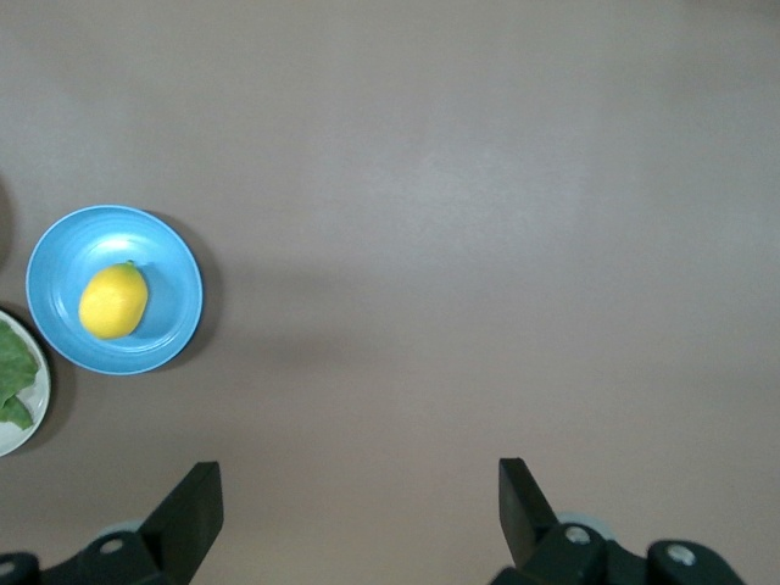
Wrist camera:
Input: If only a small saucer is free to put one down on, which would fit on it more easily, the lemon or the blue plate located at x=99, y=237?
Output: The lemon
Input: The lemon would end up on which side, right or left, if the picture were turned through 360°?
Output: Left
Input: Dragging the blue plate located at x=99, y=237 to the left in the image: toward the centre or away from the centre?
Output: Away from the centre
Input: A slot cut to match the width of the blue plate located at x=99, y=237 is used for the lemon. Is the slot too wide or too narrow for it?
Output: Too wide
